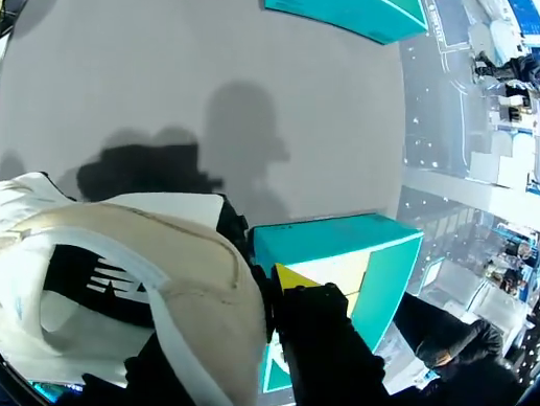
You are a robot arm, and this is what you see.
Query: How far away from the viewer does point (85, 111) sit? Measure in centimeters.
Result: 24.8 cm
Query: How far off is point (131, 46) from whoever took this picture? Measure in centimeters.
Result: 24.2 cm
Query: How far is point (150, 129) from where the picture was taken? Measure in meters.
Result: 0.297 m
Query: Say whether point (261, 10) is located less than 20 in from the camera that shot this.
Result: yep
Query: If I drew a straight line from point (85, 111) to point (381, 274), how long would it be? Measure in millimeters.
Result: 682 mm
